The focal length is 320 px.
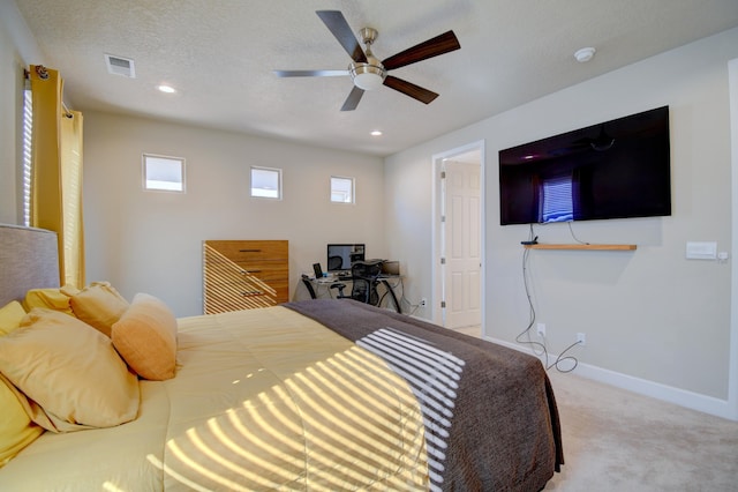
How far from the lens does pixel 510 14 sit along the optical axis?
2051 millimetres

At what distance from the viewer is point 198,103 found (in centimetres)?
335

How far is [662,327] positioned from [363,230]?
12.6 feet

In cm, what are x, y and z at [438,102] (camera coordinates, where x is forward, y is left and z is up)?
(335, -74, 152)

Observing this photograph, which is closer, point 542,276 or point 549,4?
point 549,4

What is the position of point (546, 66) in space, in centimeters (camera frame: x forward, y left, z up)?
(266, -149, 151)

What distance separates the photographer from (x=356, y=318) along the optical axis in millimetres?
2164

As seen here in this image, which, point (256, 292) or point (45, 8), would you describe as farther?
point (256, 292)

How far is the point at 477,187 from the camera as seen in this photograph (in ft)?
15.9

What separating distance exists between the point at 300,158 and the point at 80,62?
258cm

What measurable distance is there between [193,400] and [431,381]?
900 millimetres

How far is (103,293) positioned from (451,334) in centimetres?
192

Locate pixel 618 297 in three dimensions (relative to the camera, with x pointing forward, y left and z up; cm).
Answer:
(273, -215, -44)

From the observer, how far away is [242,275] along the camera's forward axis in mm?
4094

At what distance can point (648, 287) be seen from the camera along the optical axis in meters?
2.56

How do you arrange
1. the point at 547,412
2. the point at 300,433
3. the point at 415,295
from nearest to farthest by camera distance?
1. the point at 300,433
2. the point at 547,412
3. the point at 415,295

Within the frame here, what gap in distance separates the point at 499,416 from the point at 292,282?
3800 mm

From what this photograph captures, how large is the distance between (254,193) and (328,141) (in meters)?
1.31

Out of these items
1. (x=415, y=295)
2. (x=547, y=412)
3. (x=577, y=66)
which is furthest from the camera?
(x=415, y=295)

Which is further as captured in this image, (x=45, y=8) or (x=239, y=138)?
(x=239, y=138)

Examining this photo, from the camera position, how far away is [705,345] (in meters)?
2.30

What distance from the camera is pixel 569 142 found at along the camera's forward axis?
2992mm

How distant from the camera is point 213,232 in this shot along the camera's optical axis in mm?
4184
